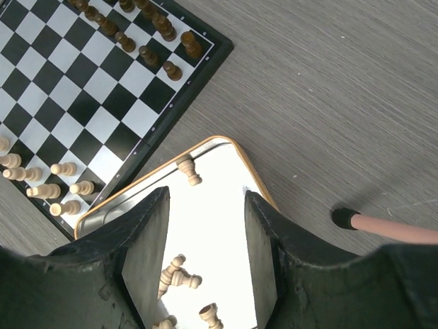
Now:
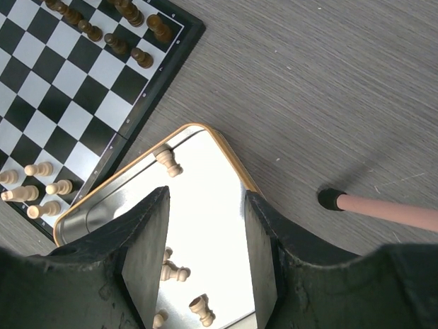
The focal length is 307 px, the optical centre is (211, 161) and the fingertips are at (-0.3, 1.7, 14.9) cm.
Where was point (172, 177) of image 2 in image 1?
[192, 185]
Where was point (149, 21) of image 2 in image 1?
[183, 37]
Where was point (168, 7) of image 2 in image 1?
[199, 25]
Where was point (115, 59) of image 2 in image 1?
[146, 70]
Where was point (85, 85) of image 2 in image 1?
[115, 92]
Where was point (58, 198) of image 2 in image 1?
[78, 198]
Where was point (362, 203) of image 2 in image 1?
[375, 224]
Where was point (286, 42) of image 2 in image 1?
[310, 66]
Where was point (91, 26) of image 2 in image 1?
[126, 38]
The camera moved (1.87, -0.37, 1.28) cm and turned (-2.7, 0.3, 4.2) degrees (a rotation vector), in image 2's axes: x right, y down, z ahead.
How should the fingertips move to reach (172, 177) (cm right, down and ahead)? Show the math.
In image 1: (192, 185)
Lens distortion: small
Without the rotation = (192, 185) rotated by (2.7, -0.3, -4.2) degrees = (192, 172)
Disparity in x = 192 − 172 = 20 px
Pixels from centre = 192 − 211 = -19 px
Depth = (focal length × move right − pixels from centre × move ahead) / disparity = (307 × 1.87 − (-19) × 1.28) / 20 = (574.09 − (-24.32)) / 20 = 598.41 / 20 = 29.9 cm
Right of the camera = (x − centre x) × depth / focal length = (172 − 211) × 29.9 / 307 = -3.8 cm
Down from the camera = (y − centre y) × depth / focal length = (177 − 161) × 29.9 / 307 = 1.6 cm
From the fingertips = (right, down, depth) − fingertips = (-3.8, 1.6, 29.9) − (-0.3, 1.7, 14.9) = (-3.5, -0.1, 15.0) cm
Between the fingers? no
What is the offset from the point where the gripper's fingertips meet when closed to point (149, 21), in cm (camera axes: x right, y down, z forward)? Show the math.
In image 1: (183, 37)
Lens distortion: small
Without the rotation = (183, 37) rotated by (2.7, -0.3, -4.2) degrees = (171, 22)
Disparity in x = 171 − 149 = 22 px
Pixels from centre = 171 − 211 = -40 px
Depth = (focal length × move right − pixels from centre × move ahead) / disparity = (307 × 1.87 − (-40) × 1.28) / 22 = (574.09 − (-51.2)) / 22 = 625.29 / 22 = 28.4 cm
Right of the camera = (x − centre x) × depth / focal length = (149 − 211) × 28.4 / 307 = -5.7 cm
Down from the camera = (y − centre y) × depth / focal length = (21 − 161) × 28.4 / 307 = -13.0 cm
From the fingertips = (right, down, depth) − fingertips = (-5.7, -13.0, 28.4) − (-0.3, 1.7, 14.9) = (-5.4, -14.7, 13.5) cm
Between the fingers? no
